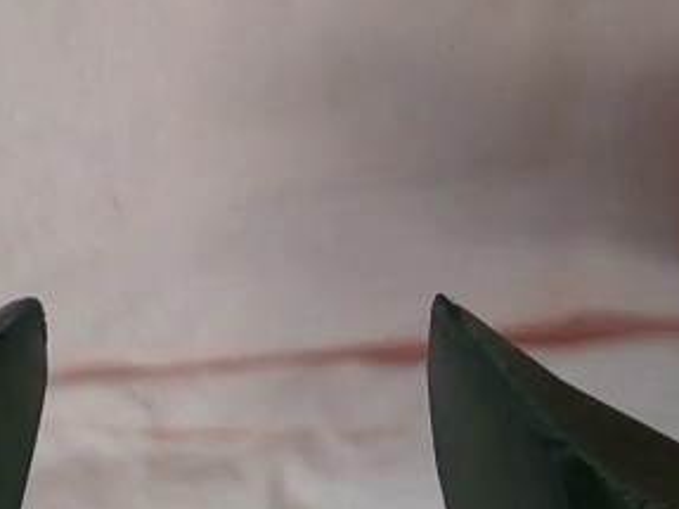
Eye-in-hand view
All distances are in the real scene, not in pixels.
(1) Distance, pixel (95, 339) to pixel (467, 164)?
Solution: I'd say 0.098 metres.
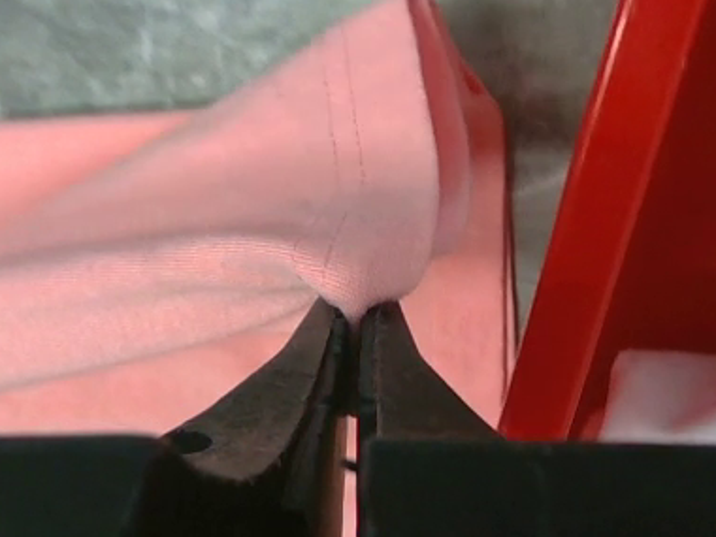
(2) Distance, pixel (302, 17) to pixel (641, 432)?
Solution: I'd say 0.144 metres.
